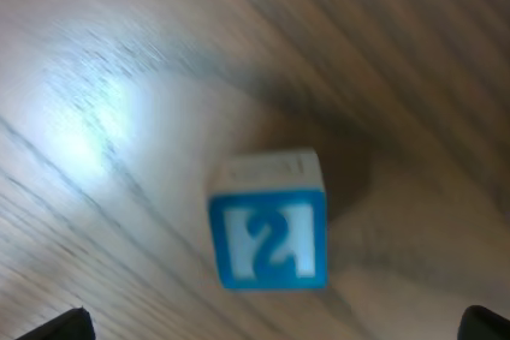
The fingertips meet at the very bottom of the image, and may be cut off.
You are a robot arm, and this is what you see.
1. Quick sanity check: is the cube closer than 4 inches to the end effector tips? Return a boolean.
true
